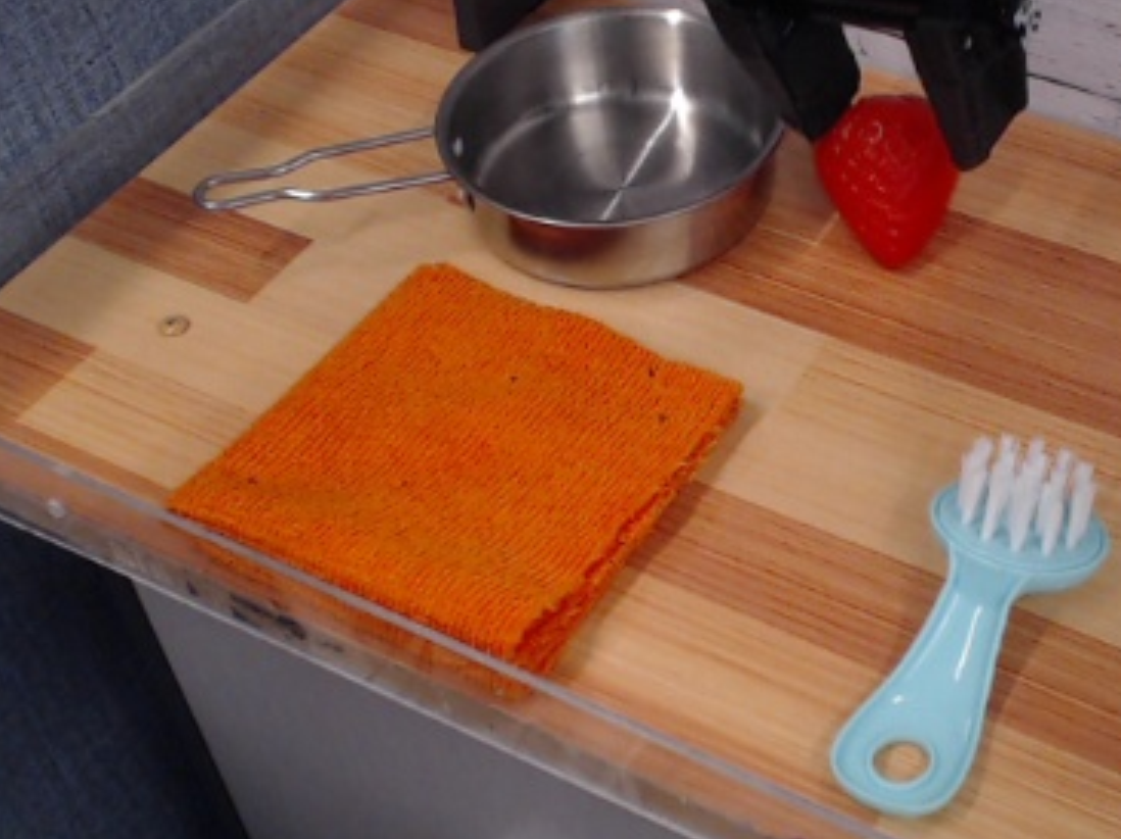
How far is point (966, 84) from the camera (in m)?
0.440
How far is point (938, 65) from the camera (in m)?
0.439
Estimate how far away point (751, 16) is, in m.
0.471
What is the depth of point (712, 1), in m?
0.473
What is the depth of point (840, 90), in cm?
50.6
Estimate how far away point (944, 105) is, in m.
0.451
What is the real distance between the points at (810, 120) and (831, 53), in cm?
1.9
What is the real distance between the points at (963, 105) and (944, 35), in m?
0.023
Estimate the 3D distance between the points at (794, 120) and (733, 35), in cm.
3.1
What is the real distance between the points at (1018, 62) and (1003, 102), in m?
0.012
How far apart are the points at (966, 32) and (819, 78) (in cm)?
7.3
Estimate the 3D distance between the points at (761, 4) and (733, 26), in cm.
1.0
